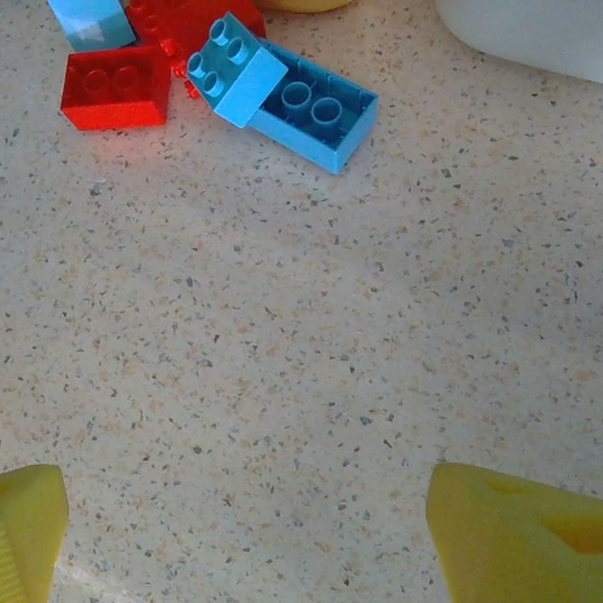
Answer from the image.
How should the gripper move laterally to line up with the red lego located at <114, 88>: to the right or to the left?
left

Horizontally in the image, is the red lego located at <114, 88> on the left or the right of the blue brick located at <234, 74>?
left

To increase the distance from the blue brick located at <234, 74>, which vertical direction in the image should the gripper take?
down

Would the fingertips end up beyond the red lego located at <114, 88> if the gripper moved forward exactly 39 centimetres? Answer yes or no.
yes

